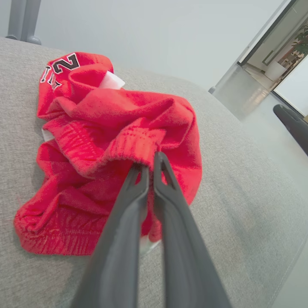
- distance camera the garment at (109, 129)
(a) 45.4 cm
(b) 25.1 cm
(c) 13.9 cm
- (c) 13.9 cm
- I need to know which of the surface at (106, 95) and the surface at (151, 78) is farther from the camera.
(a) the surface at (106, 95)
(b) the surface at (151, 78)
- (b) the surface at (151, 78)
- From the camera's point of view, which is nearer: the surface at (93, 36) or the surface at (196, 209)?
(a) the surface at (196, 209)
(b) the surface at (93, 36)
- (a) the surface at (196, 209)
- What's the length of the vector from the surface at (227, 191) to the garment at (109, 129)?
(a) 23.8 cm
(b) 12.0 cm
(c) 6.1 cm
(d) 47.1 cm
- (a) 23.8 cm
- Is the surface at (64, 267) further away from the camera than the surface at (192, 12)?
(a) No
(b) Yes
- (a) No
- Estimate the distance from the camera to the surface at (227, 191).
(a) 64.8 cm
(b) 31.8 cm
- (b) 31.8 cm
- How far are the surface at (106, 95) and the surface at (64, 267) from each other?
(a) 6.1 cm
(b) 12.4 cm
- (b) 12.4 cm
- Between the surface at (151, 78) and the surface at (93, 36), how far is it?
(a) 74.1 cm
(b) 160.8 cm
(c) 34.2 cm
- (c) 34.2 cm
